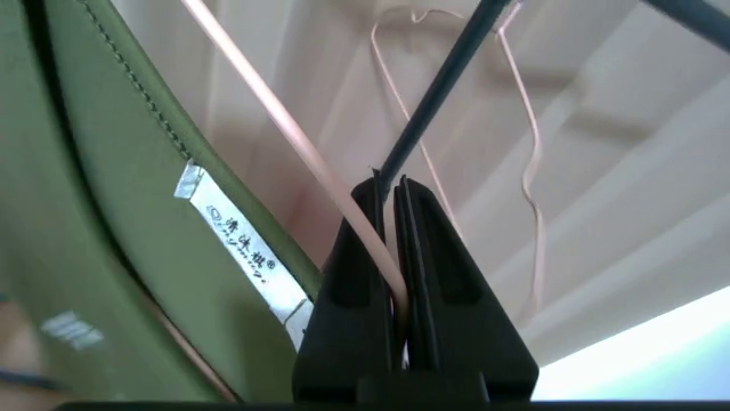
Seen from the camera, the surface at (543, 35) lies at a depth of 19.0 in.
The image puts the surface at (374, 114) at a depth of 22.0 in.
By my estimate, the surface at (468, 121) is 23.0 in from the camera.
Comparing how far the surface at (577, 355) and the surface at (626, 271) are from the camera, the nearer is the surface at (626, 271).
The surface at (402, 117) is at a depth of 22.0 in.
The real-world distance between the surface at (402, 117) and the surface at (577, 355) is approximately 33.1 in.
